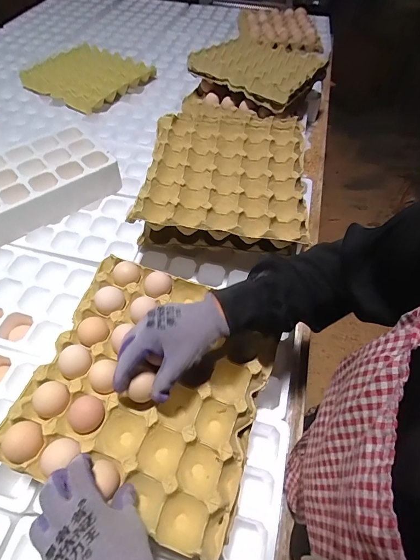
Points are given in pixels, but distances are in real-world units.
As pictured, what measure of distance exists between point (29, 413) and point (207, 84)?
910mm

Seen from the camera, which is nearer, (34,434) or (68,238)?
(34,434)

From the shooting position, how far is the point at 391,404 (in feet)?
0.725

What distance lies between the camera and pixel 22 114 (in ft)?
3.151

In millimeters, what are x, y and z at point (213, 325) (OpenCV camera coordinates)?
(3, 48, 350)

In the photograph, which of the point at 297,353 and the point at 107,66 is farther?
the point at 107,66

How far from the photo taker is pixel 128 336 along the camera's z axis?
1.228 feet

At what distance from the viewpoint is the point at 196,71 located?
90.3 centimetres

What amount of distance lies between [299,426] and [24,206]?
624mm

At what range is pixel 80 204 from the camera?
69.9cm

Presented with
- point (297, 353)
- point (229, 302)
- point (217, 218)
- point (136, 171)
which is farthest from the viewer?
point (136, 171)

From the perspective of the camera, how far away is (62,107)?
0.969 meters

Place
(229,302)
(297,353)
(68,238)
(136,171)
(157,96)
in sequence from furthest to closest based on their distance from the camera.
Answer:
(157,96), (136,171), (68,238), (297,353), (229,302)

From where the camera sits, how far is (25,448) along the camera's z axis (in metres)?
0.367

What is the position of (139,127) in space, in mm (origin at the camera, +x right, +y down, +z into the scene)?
(-200, -436, 931)

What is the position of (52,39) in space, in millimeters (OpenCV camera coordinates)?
(-656, -1004, 1354)

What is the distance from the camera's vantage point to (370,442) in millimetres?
227

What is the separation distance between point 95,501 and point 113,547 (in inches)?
1.56

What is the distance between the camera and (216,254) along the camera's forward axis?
623mm

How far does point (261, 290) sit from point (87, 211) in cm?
50.2

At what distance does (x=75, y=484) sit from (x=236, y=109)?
92.2 centimetres

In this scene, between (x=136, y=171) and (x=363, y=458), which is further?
(x=136, y=171)

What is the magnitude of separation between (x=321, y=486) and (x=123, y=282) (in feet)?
1.150
